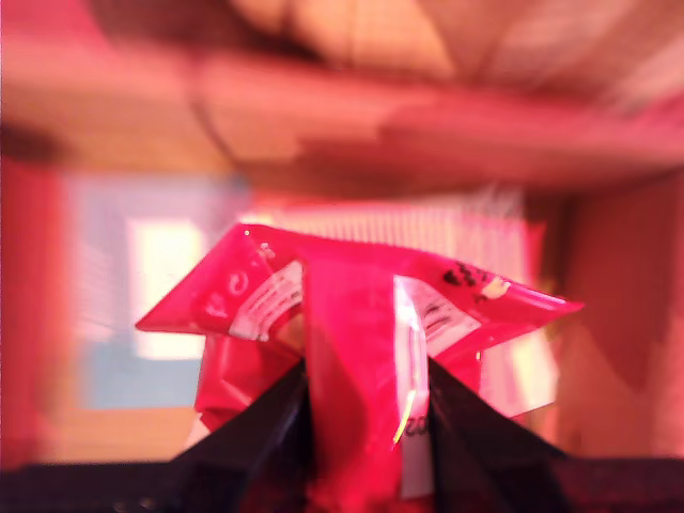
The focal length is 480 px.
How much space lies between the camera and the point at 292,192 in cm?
17.4

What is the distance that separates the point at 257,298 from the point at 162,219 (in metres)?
0.08

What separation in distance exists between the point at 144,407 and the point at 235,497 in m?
0.12

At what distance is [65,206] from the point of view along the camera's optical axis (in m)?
0.17

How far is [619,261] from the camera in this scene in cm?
18.1

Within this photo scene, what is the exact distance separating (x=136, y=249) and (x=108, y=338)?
0.03 meters

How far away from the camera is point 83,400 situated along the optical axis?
0.556 ft

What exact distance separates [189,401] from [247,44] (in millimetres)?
127

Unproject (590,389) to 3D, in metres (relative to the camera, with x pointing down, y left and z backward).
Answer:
(0.047, -0.090, -0.181)

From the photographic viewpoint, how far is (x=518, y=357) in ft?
0.59

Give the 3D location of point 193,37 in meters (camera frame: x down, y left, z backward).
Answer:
(-0.079, 0.054, -0.170)

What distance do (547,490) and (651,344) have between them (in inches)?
6.07

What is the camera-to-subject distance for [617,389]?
0.18m

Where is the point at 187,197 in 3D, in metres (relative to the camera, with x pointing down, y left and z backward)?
(-0.023, 0.057, -0.171)

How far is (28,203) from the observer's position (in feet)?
0.56

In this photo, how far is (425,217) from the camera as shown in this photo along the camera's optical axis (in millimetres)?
177

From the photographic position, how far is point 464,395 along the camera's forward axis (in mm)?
104

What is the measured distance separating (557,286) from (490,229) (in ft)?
0.11
